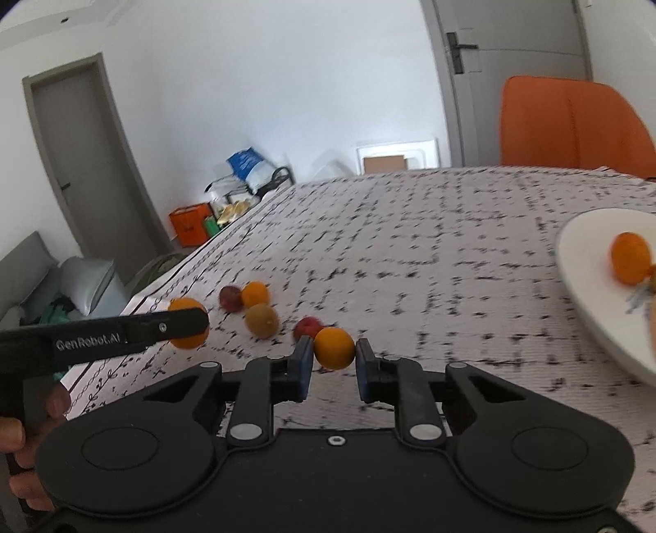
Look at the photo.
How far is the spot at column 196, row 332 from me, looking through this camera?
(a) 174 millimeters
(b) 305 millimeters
a
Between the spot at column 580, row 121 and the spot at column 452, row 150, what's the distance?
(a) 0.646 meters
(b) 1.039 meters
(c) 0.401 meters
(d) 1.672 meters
b
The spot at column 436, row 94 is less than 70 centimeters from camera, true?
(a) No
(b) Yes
a
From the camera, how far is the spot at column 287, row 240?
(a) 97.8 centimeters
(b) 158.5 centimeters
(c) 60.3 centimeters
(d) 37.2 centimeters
d
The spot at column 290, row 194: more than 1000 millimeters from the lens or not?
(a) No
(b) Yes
a
